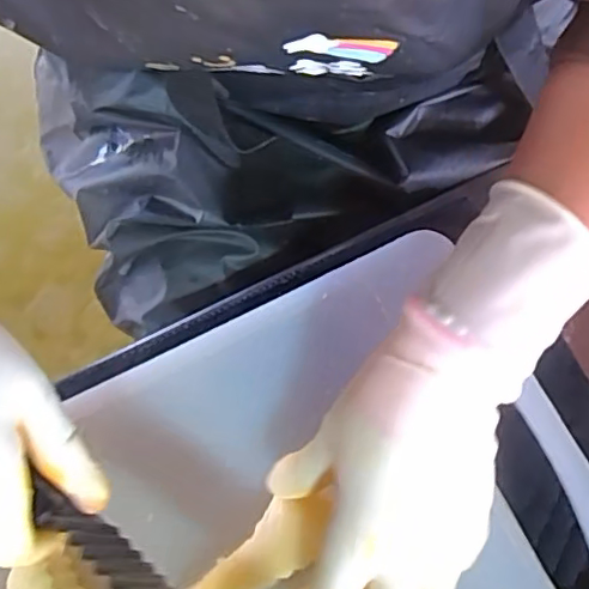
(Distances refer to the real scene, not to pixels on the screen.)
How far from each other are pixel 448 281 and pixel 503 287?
2.2 cm

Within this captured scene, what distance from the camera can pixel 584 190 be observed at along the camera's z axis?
0.256 metres

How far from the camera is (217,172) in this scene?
16.86 inches

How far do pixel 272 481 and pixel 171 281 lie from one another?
0.157 m

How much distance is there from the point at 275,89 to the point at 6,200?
612 millimetres

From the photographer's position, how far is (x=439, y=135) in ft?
1.406

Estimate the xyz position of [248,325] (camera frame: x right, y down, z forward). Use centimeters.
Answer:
(-2.3, 1.6, 38.3)

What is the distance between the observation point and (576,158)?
0.255m

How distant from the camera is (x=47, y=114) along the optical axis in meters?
0.499

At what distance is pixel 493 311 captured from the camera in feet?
0.843

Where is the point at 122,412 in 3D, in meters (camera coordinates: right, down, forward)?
(-0.087, 0.060, 0.370)

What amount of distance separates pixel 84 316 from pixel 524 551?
25.89 inches

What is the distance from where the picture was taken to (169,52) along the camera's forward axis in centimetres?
26.2

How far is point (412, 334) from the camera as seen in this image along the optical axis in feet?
0.877

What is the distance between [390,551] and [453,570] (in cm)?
3.6

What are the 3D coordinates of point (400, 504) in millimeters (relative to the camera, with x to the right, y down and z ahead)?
(44, 82, 266)

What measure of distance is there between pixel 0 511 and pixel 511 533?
0.755 ft

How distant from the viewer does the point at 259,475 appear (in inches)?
14.02
